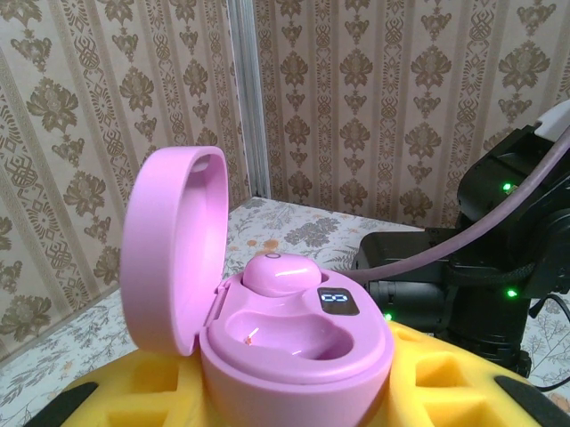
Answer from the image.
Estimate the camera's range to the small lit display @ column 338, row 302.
8.1 centimetres

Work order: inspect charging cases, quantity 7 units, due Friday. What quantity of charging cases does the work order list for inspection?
The work order lists 7 units.

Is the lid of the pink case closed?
No, the lid is standing open.

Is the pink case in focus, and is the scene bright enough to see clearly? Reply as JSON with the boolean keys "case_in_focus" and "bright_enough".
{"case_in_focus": true, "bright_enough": true}

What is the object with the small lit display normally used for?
Storing and charging wireless earbuds

